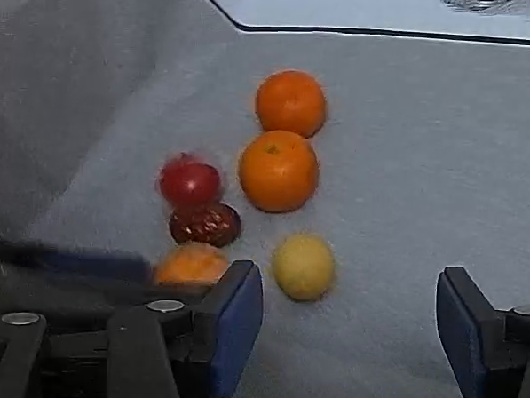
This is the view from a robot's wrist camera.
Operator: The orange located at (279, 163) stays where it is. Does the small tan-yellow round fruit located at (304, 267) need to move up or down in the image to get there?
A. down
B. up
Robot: B.
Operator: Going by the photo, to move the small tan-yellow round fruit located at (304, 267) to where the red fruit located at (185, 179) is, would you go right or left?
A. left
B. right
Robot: A.
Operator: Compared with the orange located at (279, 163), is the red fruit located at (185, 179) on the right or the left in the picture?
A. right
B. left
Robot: B.
